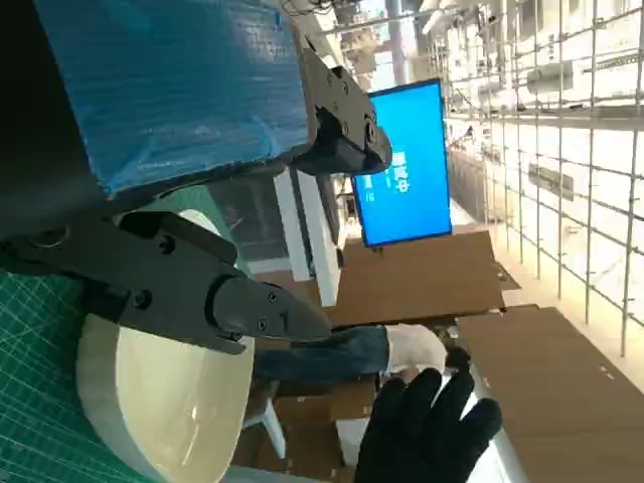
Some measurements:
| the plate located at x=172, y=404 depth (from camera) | 15.3 in. |
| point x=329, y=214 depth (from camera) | 62.6 in. |
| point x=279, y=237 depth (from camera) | 64.1 in. |
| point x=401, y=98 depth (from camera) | 50.6 in. |
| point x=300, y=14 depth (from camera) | 80.8 in. |
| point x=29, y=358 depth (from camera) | 9.5 in. |
